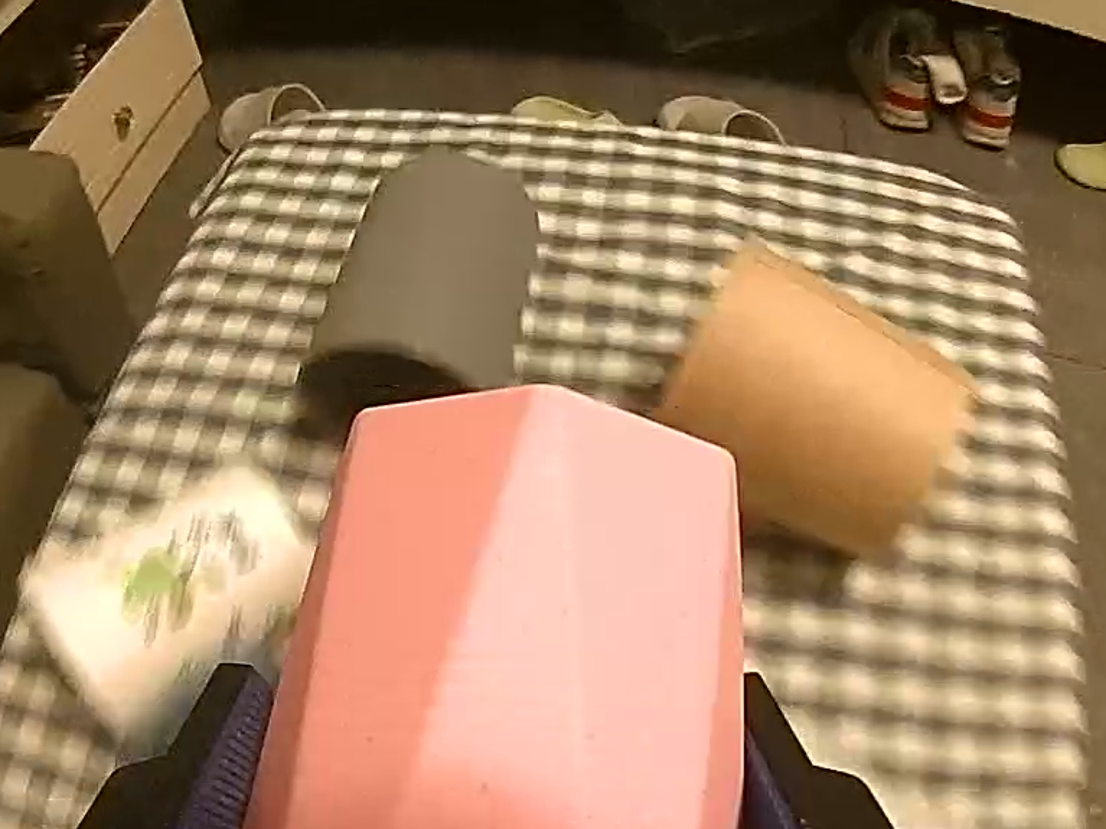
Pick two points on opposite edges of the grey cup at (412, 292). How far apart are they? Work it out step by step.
True size ≈ 6.4 cm
Edges: (340, 272), (520, 324)
Size in the image = √((520 - 340)² + (324 - 272)²) = 187 px
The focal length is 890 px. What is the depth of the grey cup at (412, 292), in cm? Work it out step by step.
Depth = focal length · true size / size in the image = 890 · 6.4 / 187 = 30.5 cm
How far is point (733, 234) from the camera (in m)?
0.372
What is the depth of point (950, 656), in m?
0.272
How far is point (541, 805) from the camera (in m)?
0.086
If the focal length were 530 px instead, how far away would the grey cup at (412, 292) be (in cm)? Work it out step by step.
Depth = focal length · true size / size in the image = 530 · 6.4 / 187 = 18.1 cm
